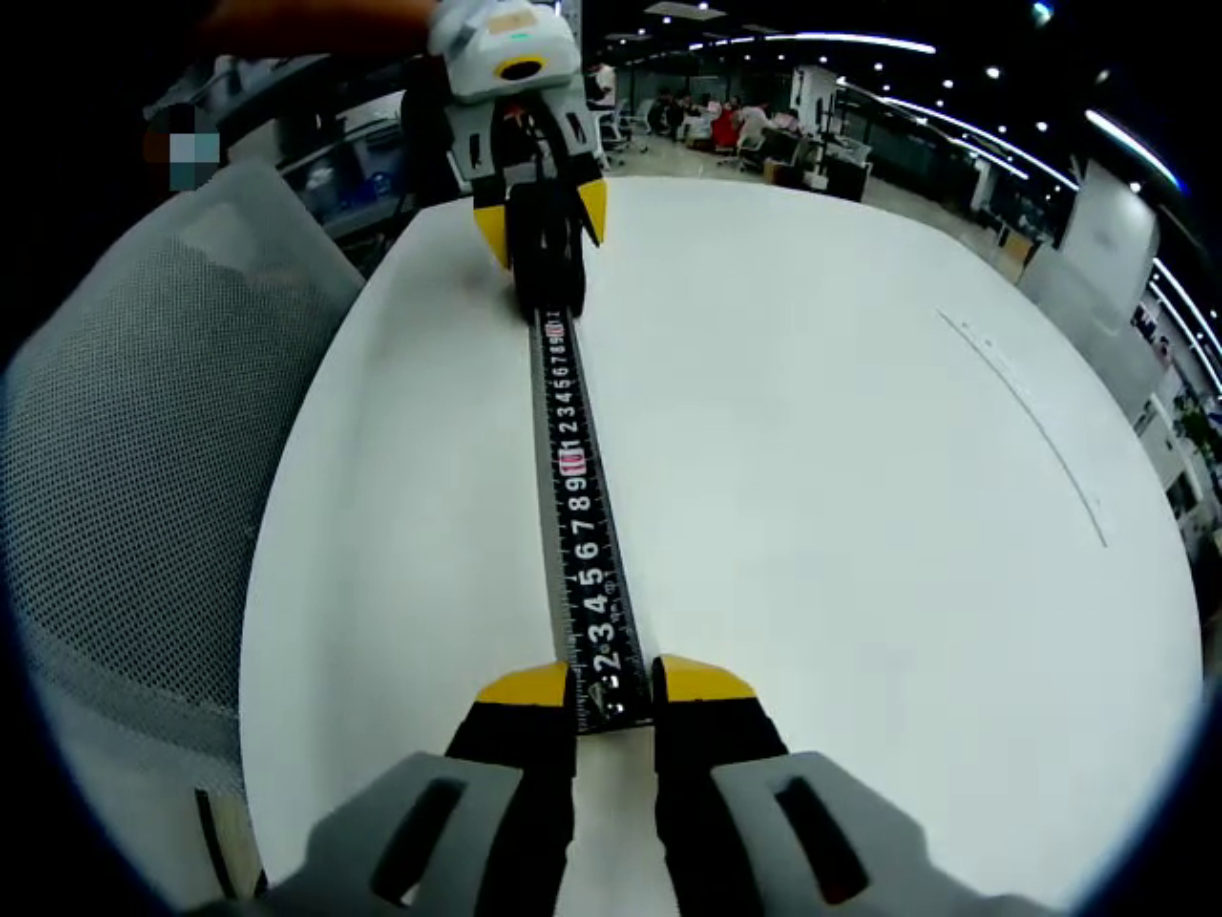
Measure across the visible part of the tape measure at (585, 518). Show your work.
Real span ≈ 2.6 cm
Endpoints: (544, 527), (609, 514)
Apparent span = √((609 − 544)² + (527 − 514)²) = 66 px
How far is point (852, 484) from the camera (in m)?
0.176
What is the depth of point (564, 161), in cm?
20.7
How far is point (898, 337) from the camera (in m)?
0.264
